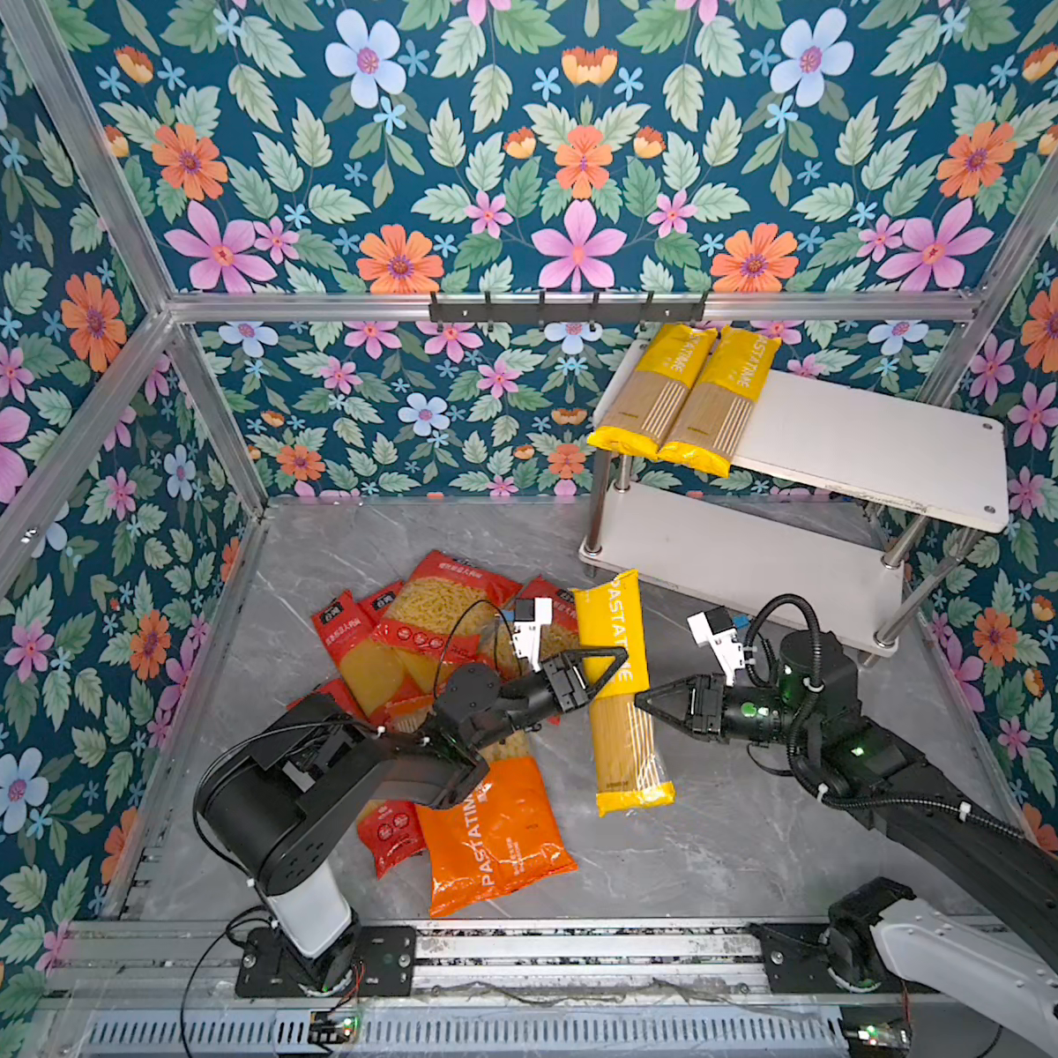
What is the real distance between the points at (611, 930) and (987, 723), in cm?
65.8
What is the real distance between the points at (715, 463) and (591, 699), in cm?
31.4
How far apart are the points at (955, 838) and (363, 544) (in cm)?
96.1
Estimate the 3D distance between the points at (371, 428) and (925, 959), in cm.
103.8
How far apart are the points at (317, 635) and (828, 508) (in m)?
0.952
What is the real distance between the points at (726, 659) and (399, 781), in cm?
36.9
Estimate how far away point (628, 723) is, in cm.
73.4
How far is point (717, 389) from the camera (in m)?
0.843
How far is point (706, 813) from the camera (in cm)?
87.3
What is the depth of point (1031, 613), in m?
0.891
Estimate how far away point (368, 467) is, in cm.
121.4
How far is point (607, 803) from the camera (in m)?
0.711
